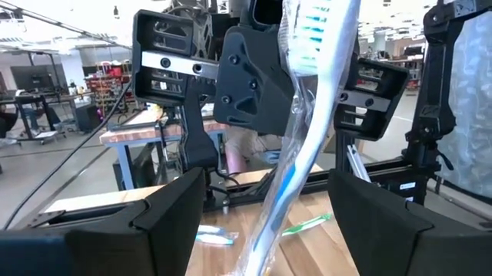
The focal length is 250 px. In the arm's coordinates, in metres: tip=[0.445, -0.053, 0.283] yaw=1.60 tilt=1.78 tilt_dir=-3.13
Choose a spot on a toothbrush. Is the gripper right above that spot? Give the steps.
Toothbrush: at (319, 120)
Where the gripper would land: (273, 216)
Error right in the picture ≈ 0.020 m
Error up in the picture ≈ -0.014 m (as if seen from straight overhead; perspective puts the point's pixel above the landing spot)
Picture right, in the arm's axes = (cos(yaw), sin(yaw)) = (cos(1.60), sin(1.60)) = (-0.029, 1.000)
Picture up, in the arm's axes = (-sin(yaw), cos(yaw)) = (-1.000, -0.029)
Move = error right × picture right + error up × picture up = 0.020 × (-0.029, 1.000) + (-0.014) × (-1.000, -0.029) = (0.013, 0.020) m
New position = tip + move = (0.445, -0.053) + (0.013, 0.020) = (0.458, -0.033) m
Distance to move = √(0.013² + 0.020²) = 0.024 m
Lined up (within 0.02 m)? 0.024 ≥ 0.02, so no
